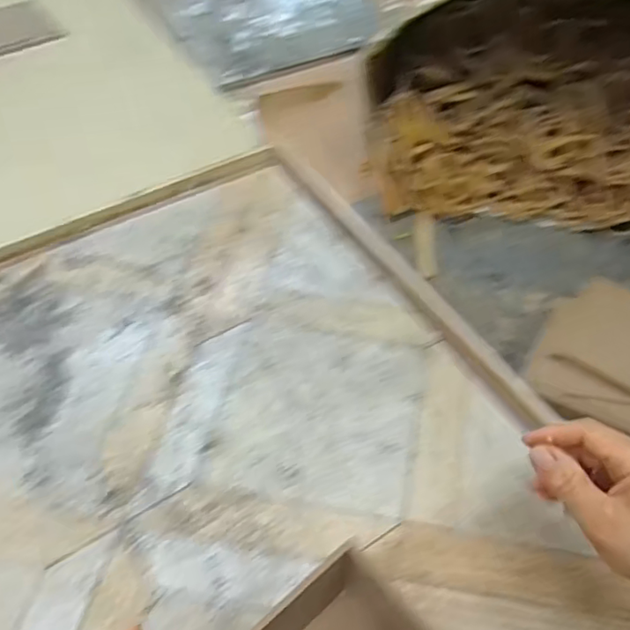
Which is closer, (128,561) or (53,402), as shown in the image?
(128,561)

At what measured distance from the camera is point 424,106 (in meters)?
0.596

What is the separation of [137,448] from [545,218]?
455mm

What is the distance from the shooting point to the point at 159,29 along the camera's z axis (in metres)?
0.847

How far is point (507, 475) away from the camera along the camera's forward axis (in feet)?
1.431

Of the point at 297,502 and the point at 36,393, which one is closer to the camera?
the point at 297,502

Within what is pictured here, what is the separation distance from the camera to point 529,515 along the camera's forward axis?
16.34 inches

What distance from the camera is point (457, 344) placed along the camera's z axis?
509 mm

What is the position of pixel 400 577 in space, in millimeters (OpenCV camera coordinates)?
(59, 183, 391)

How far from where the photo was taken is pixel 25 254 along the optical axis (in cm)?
61.1

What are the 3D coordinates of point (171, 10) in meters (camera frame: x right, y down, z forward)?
(-0.201, -0.431, 0.889)

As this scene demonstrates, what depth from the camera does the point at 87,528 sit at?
1.403ft

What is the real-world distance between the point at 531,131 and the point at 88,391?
1.588 ft

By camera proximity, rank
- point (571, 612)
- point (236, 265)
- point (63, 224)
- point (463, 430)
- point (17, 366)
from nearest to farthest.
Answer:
point (571, 612), point (463, 430), point (17, 366), point (236, 265), point (63, 224)

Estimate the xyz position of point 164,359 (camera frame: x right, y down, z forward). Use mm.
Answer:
(-129, 39, 517)

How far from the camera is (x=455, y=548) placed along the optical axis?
1.332 feet

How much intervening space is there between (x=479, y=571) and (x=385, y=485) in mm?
91

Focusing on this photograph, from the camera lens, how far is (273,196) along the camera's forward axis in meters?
0.645

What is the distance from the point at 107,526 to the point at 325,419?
17.9cm

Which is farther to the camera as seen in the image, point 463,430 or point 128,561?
point 463,430

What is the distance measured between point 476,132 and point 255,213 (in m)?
0.240

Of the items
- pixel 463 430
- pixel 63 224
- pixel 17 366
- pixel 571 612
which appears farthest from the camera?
pixel 63 224

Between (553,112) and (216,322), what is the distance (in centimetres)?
39.1
